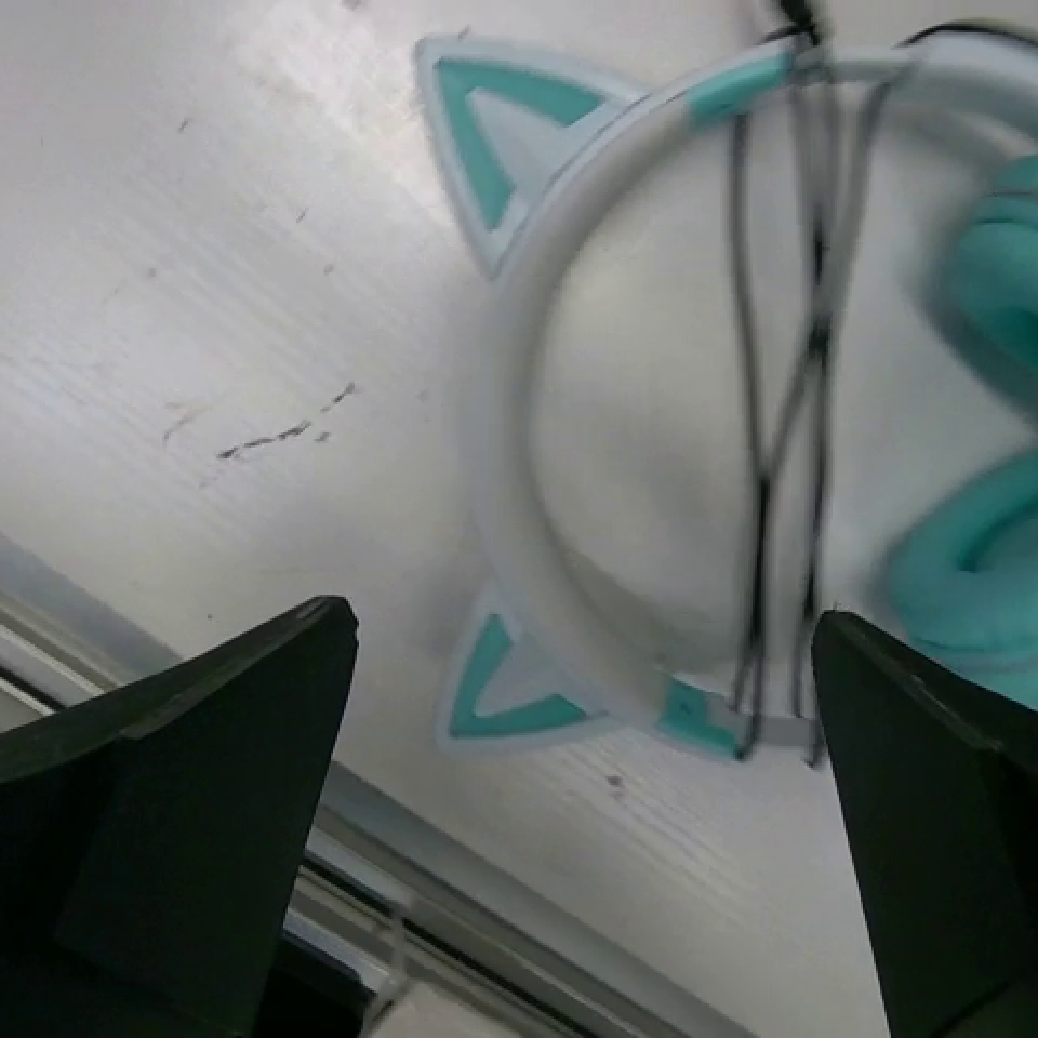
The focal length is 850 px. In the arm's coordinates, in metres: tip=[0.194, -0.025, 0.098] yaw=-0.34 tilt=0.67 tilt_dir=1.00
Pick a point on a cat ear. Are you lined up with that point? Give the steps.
Cat ear: at (511, 109)
Going straight down, the gripper lands at: (537, 512)
Offset right in the image ≈ -0.005 m
Offset up in the image ≈ 0.102 m
Image right, in the arm's axes = (cos(yaw), sin(yaw)) = (cos(-0.34), sin(-0.34)) = (0.943, -0.333)
Image up, in the arm's axes = (-sin(yaw), cos(yaw)) = (0.333, 0.943)
Move = offset right × image right + offset up × image up = -0.005 × (0.943, -0.333) + 0.102 × (0.333, 0.943) = (0.029, 0.098) m
Goal = tip + move = (0.194, -0.025) + (0.029, 0.098) = (0.223, 0.073) m
Distance to move = √(0.029² + 0.098²) = 0.102 m
Lined up (within 0.02 m)? 0.102 ≥ 0.02, so no
